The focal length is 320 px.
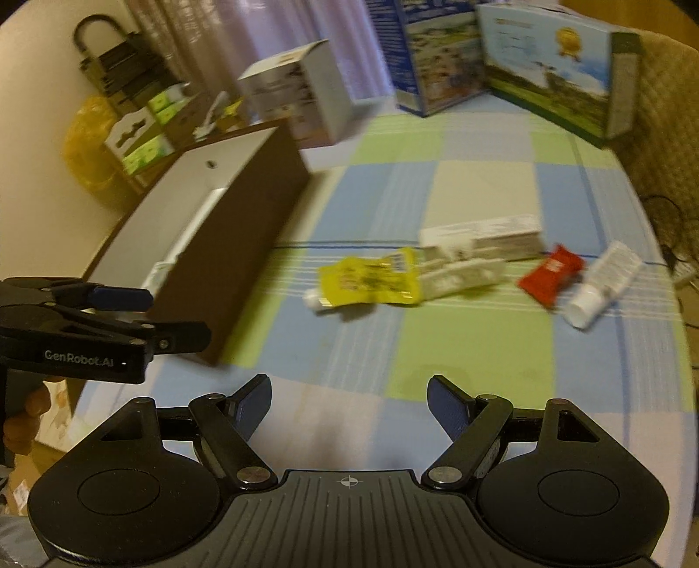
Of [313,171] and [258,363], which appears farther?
[313,171]

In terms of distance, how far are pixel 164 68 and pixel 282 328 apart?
6.868 feet

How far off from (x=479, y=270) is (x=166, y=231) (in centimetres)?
51.3

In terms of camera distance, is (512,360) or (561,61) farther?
(561,61)

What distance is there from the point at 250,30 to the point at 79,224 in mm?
1349

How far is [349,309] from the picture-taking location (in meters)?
0.345

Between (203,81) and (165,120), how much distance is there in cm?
50.8

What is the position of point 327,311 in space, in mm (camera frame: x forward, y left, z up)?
(353, 24, -10)

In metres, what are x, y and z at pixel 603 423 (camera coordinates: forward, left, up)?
(0.198, -0.213, -0.101)

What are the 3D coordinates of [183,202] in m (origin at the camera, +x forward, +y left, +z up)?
(0.541, 0.313, 0.191)

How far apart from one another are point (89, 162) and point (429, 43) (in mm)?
1580

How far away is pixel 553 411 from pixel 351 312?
0.274 meters

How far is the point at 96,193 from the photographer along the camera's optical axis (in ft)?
4.306

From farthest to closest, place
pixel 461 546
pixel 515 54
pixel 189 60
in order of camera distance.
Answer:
pixel 189 60
pixel 515 54
pixel 461 546

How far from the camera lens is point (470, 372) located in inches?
10.57

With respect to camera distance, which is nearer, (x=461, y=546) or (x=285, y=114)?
(x=461, y=546)

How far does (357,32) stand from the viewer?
1126mm

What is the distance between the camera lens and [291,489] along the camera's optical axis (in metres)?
0.054

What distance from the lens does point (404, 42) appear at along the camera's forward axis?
40.2cm

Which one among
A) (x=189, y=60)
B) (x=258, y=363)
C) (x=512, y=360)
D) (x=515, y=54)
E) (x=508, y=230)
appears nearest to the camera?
(x=512, y=360)

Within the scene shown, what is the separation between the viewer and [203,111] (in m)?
1.185

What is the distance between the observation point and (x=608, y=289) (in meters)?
0.245

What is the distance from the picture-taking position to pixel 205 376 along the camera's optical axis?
350mm
